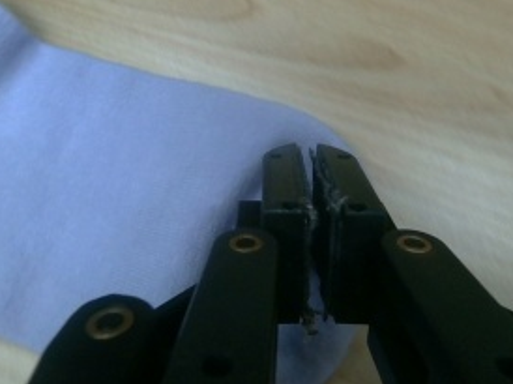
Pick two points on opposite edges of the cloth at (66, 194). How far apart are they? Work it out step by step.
Actual span ≈ 8.3 cm
Edges: (6, 339), (121, 66)
Span in pixels = sqrt((121 - 6)^2 + (339 - 66)^2) = 296 px
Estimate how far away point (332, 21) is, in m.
0.133
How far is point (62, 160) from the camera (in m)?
0.099
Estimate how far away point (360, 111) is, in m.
0.123
